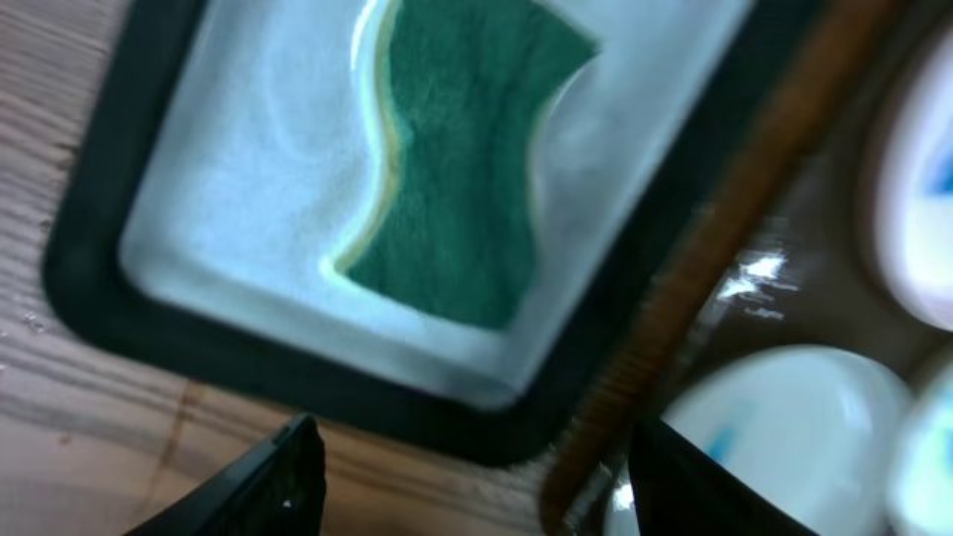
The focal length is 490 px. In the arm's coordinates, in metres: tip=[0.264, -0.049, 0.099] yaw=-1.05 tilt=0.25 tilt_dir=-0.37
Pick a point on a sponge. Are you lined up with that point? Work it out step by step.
Sponge: at (454, 166)
Going straight down, the gripper lands at: (428, 287)
Gap right in the image ≈ 0.010 m
Gap up in the image ≈ 0.045 m
Image right, in the arm's axes = (cos(yaw), sin(yaw)) = (cos(-1.05), sin(-1.05)) = (0.498, -0.867)
Image up, in the arm's axes = (-sin(yaw), cos(yaw)) = (0.867, 0.498)
Move = gap right × image right + gap up × image up = 0.010 × (0.498, -0.867) + 0.045 × (0.867, 0.498) = (0.044, 0.014) m
Target = tip + move = (0.264, -0.049) + (0.044, 0.014) = (0.308, -0.035) m
Length of the move = √(0.044² + 0.014²) = 0.046 m
Lined up (within 0.02 m)? 0.046 ≥ 0.02, so no
